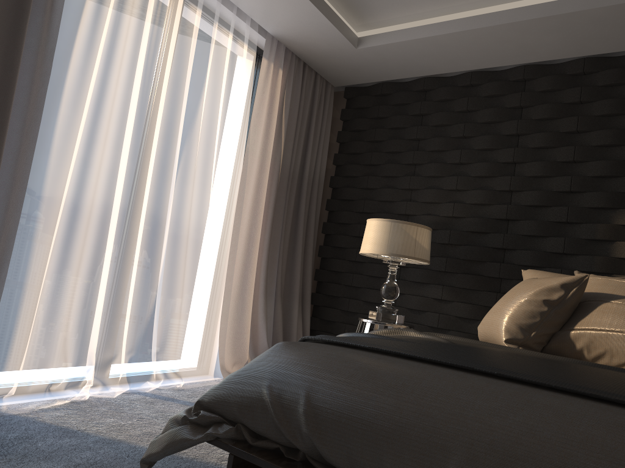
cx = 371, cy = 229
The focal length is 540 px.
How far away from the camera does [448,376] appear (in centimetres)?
151

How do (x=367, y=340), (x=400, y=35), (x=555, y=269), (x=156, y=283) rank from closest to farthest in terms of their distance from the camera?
(x=367, y=340), (x=156, y=283), (x=555, y=269), (x=400, y=35)

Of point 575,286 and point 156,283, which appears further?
point 156,283

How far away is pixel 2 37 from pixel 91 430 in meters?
1.72

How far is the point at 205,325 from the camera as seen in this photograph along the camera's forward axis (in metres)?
3.62

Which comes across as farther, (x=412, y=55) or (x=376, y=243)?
(x=412, y=55)

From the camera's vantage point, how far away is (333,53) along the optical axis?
405 cm

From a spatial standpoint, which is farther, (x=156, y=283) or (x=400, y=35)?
(x=400, y=35)

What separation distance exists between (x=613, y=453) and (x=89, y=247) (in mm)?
2601

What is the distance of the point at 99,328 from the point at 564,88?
3.16 metres

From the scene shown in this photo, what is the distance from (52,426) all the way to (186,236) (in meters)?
1.32

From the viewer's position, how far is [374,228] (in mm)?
3367

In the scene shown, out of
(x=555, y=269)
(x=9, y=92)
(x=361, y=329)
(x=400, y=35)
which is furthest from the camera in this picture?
(x=361, y=329)

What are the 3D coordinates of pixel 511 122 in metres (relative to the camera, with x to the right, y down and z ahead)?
(0.97, -0.74, 3.72)

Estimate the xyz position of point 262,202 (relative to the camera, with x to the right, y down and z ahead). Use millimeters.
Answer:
(-788, -193, 3887)

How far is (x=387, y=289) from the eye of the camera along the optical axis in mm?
3414

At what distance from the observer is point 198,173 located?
11.3ft

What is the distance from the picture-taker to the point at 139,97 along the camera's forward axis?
3.02 m

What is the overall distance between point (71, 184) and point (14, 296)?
60 cm

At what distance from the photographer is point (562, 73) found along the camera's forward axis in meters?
3.60

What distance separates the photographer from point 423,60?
3.93 m

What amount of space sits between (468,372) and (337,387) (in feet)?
1.25

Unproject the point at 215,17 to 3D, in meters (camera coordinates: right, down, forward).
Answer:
(-0.99, -1.34, 3.40)
